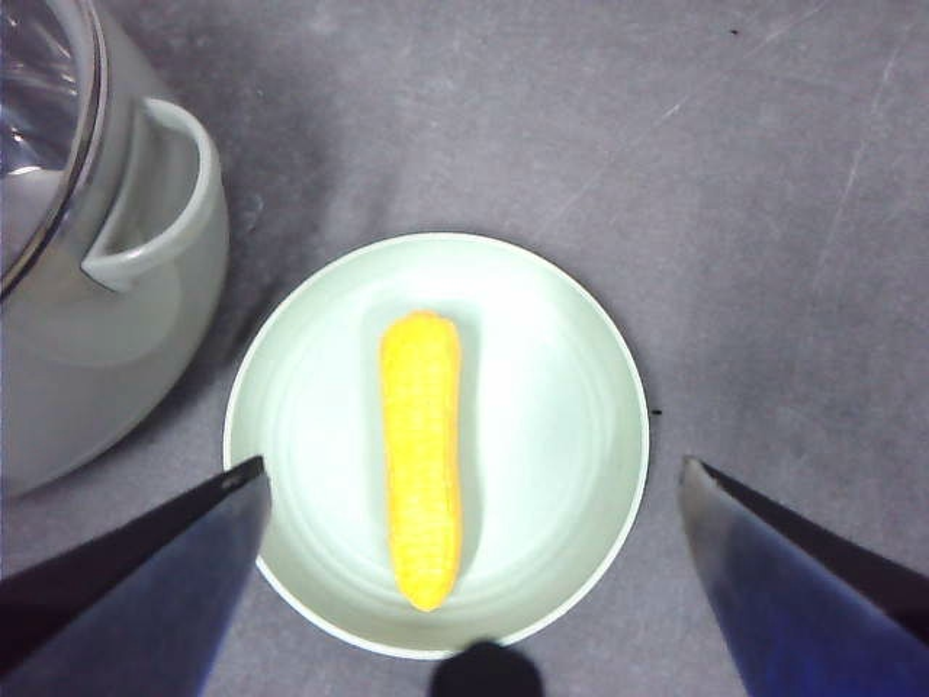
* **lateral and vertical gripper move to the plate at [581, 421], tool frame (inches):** 2.1 to the right, 3.2 down
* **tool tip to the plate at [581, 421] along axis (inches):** 6.9
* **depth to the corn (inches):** 11.5
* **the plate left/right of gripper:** right
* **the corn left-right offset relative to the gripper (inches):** 0.9 to the left
